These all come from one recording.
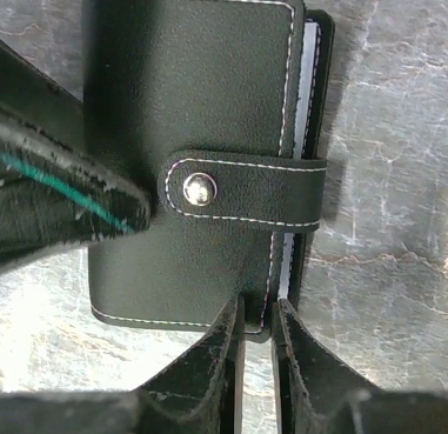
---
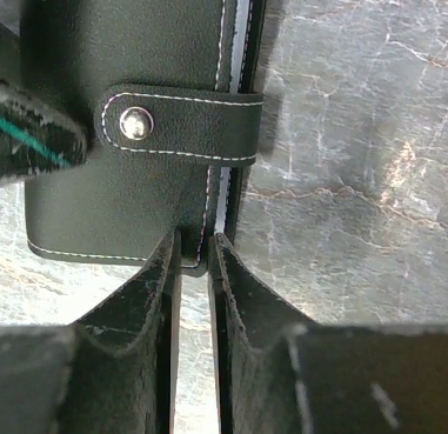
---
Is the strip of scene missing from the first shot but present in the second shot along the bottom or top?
bottom
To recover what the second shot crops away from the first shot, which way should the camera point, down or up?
up
